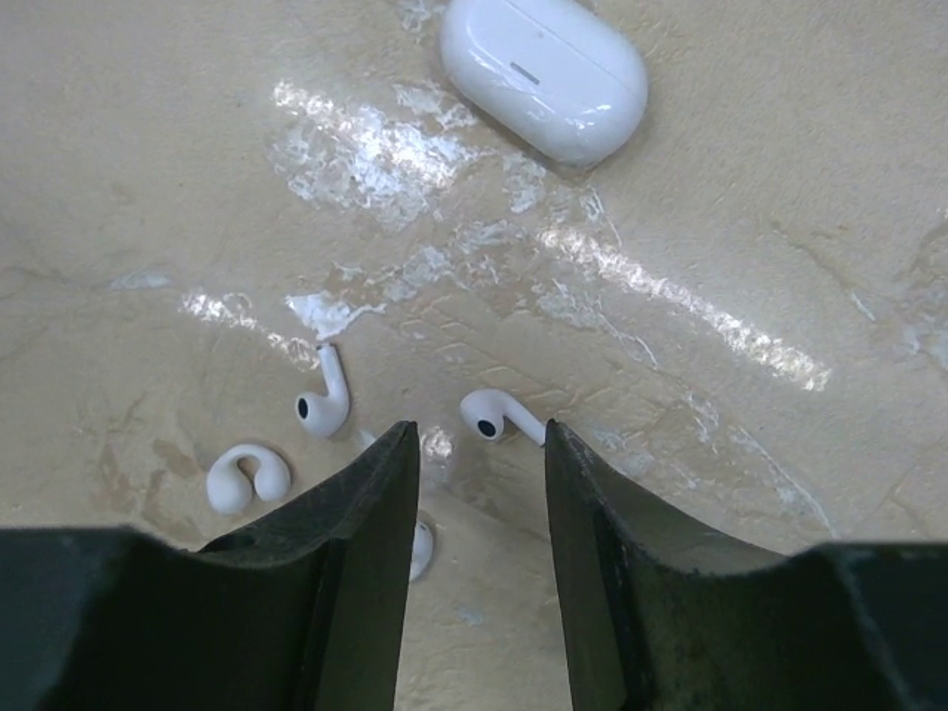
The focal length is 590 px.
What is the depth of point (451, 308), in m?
0.197
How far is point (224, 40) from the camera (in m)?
0.199
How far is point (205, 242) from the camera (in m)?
0.204
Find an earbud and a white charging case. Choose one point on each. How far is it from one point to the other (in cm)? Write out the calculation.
Earbud: at (485, 408), depth ~ 18.5 cm
White charging case: at (538, 62), depth ~ 16.5 cm
Offset in the image plane ~ 10.1 cm
Depth offset = 18.5 - 16.5 = 2.0 cm
Distance = sqrt(offset in the image plane**2 + depth offset**2) = sqrt(10.1**2 + 2.0**2) = 10.3 cm
